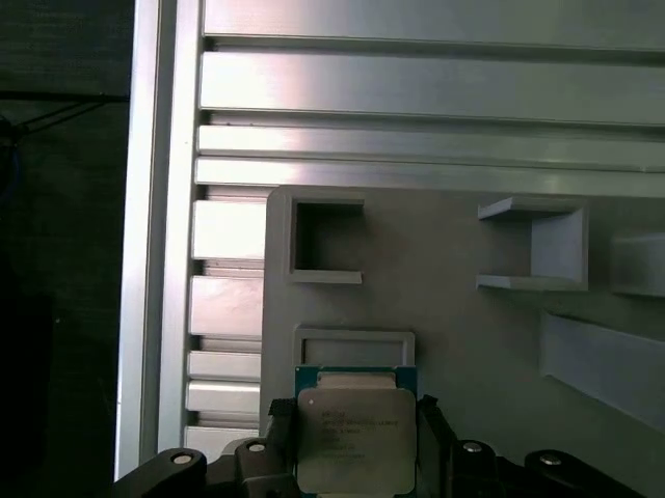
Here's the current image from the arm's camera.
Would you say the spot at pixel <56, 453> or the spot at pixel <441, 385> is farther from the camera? the spot at pixel <56, 453>
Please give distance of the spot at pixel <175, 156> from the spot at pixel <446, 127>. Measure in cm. 14.5 cm
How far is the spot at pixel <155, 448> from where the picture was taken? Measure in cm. 22.0 cm
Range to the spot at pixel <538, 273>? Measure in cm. 20.1 cm
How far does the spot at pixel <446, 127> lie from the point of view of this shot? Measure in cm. 21.9 cm
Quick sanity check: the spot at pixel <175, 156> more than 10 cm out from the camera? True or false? true
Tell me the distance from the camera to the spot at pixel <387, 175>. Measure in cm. 21.7 cm
